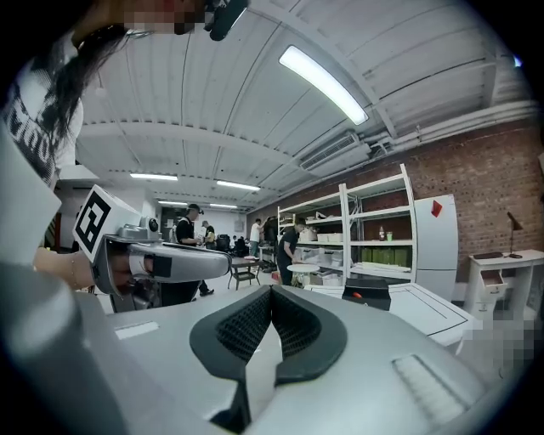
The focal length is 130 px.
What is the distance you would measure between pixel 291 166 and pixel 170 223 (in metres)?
6.381

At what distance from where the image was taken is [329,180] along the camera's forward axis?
3050 millimetres

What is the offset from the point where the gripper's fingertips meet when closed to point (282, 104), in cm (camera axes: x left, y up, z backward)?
(-16.5, 172.5, -136.5)

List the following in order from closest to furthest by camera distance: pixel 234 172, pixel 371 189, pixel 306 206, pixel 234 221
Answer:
pixel 371 189
pixel 306 206
pixel 234 172
pixel 234 221

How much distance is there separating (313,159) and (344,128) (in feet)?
2.821

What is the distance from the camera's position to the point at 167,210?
18.130 ft

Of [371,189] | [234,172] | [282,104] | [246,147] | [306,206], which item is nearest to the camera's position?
[282,104]

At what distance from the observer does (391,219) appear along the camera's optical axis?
5.794 ft

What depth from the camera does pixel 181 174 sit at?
129.88 inches

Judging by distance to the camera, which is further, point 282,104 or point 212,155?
point 212,155

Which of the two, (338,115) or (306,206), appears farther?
(306,206)

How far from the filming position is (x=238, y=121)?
1.746 metres

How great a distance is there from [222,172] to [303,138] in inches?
94.63

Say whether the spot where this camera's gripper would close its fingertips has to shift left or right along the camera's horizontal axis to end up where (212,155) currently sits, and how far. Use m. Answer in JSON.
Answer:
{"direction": "left", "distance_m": 1.343}

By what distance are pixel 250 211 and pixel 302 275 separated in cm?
464.2

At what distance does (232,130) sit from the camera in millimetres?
1939

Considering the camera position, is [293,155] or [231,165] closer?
[293,155]

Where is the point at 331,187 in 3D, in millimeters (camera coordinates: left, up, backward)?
(-1508, 844, -2983)

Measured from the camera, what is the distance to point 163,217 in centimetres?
542.8

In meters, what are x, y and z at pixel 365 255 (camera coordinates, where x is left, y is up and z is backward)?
(-1.576, -0.579, -1.851)

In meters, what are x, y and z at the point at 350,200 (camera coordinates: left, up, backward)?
(-1.674, 0.427, -2.455)

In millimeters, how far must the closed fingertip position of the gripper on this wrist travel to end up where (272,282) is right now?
3325

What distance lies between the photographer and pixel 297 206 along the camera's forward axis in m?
3.108

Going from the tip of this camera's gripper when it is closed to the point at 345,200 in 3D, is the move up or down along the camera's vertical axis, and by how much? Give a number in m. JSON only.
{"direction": "up", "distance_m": 0.412}

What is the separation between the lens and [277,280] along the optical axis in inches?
122.43

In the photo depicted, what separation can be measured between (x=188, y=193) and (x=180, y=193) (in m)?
0.367

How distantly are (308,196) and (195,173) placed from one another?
345.9cm
